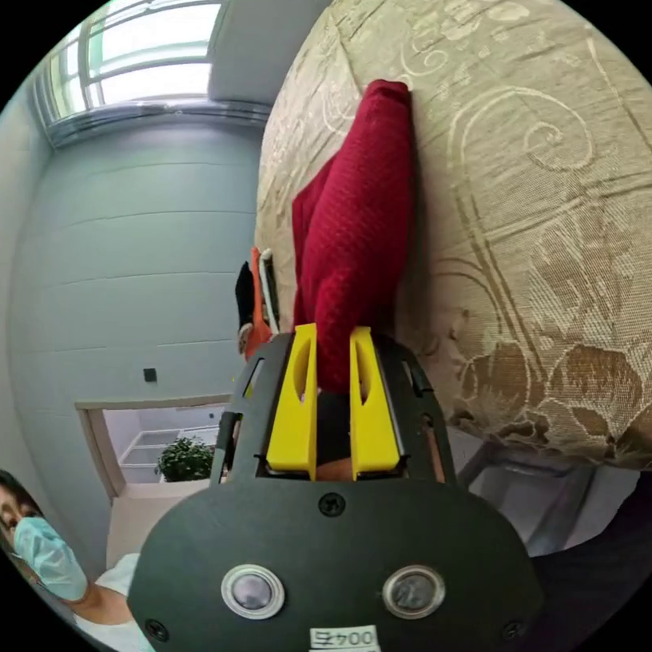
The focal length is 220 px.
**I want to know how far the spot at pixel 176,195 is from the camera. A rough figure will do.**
From the viewpoint of this photo, the spot at pixel 176,195 is 1485 millimeters away.

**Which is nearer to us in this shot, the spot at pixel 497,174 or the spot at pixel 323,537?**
Out of the spot at pixel 497,174 and the spot at pixel 323,537, closest to the camera is the spot at pixel 323,537.

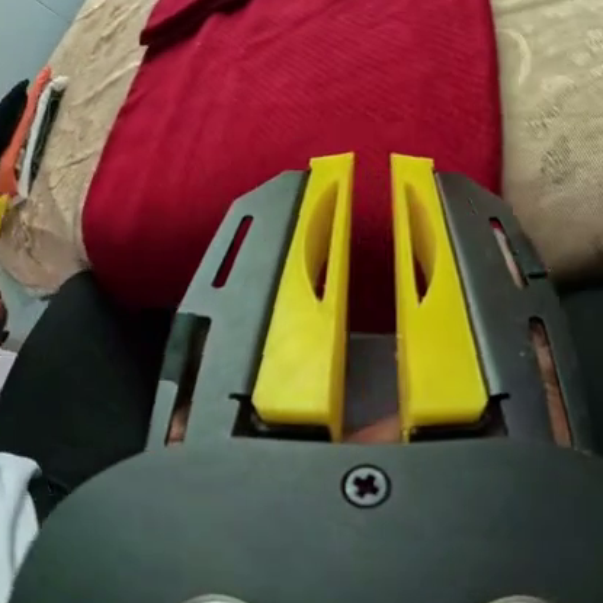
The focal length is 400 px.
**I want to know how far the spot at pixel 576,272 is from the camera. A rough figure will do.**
From the viewpoint of this photo, the spot at pixel 576,272 is 202 millimeters away.

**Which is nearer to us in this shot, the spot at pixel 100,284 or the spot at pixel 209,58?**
Out of the spot at pixel 100,284 and the spot at pixel 209,58, closest to the camera is the spot at pixel 209,58.

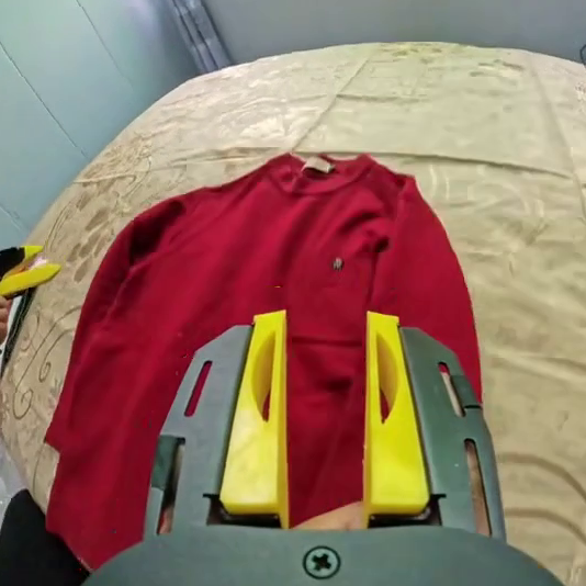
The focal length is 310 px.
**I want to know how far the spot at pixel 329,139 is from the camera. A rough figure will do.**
From the viewpoint of this photo, the spot at pixel 329,139 is 591 millimeters away.

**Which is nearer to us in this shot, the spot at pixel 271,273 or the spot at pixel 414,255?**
Out of the spot at pixel 271,273 and the spot at pixel 414,255, closest to the camera is the spot at pixel 414,255.

